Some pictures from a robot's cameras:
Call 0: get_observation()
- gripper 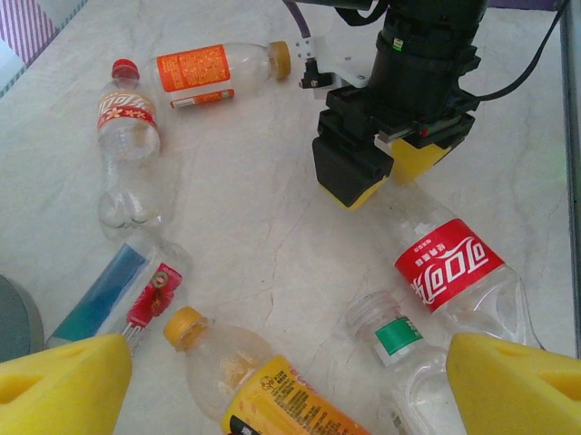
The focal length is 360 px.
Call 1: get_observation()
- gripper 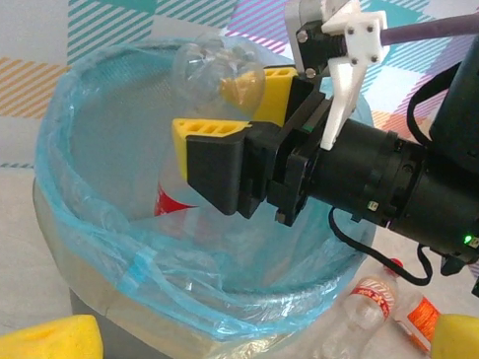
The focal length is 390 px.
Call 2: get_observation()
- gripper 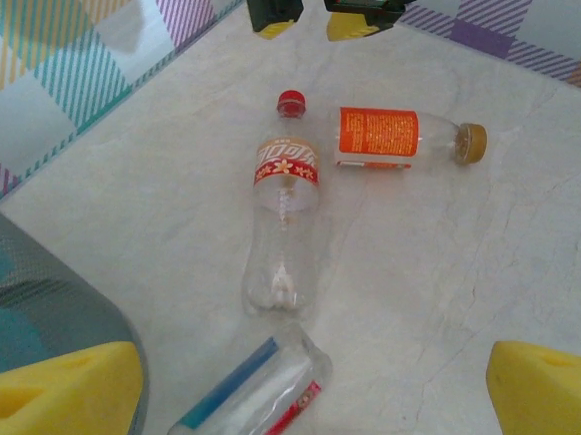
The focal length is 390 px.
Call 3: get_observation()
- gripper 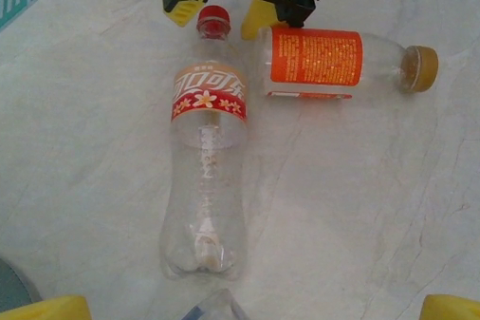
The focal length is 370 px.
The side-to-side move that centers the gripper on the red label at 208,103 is 3.3 cm to the left.
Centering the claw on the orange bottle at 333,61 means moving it 6.6 cm to the right and 2.2 cm up.
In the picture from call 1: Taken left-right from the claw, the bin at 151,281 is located 6.1 cm to the left.
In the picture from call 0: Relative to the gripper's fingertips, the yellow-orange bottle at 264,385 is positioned 1.4 cm to the left, 12.3 cm down and 8.8 cm forward.
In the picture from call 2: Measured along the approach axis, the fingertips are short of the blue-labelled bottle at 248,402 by 12.1 cm.
